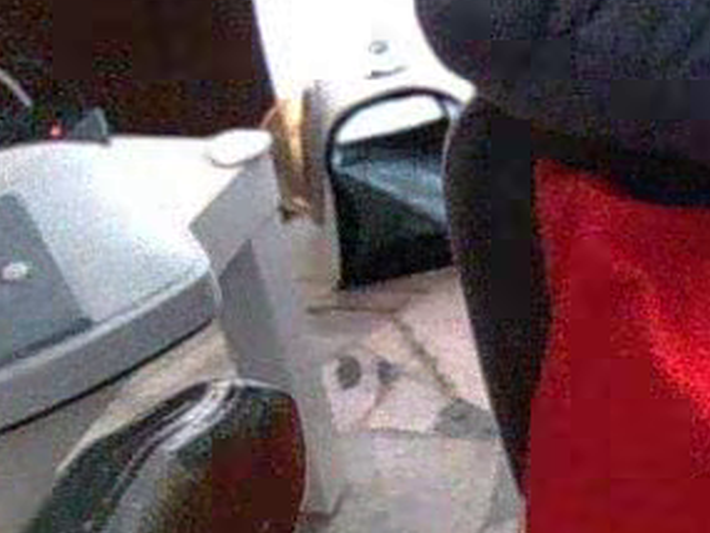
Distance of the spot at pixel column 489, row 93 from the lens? 0.369 m
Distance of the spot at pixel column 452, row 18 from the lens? 0.359 m
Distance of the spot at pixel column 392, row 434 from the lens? 0.923 m
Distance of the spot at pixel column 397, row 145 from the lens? 1.059 m
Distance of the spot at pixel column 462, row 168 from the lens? 0.422 m
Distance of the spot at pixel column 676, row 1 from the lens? 0.321 m
